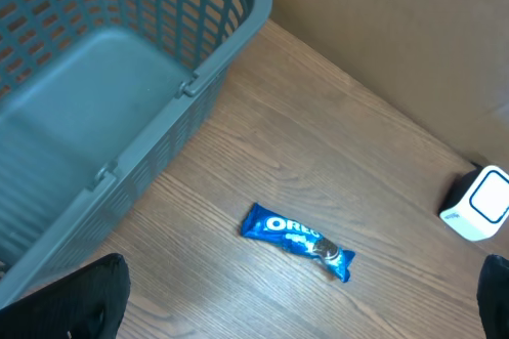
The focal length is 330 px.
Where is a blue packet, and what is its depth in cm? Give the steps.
Position in the image: (267, 226)
Edges: (246, 218), (348, 265)
Apparent size = √((348 - 246)² + (265 - 218)²) = 112 px
Actual size ≈ 17.8 cm
Distance = focal length · actual size / apparent size = 330 · 17.8 / 112 = 52.4 cm
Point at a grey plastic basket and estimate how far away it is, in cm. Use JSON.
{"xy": [105, 46], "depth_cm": 54.8}
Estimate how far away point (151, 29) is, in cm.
52.7
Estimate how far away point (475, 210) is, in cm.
60.4
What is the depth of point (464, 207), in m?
0.604
